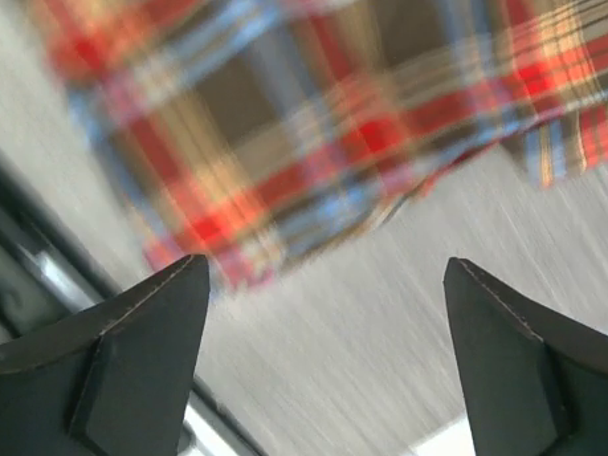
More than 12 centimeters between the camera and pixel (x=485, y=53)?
yes
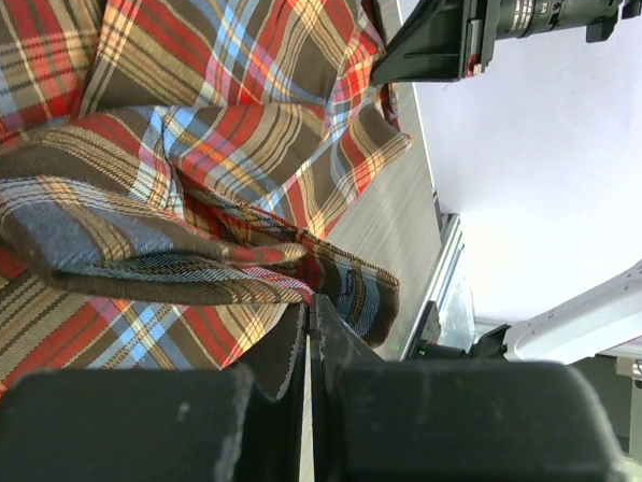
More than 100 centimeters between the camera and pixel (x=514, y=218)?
no
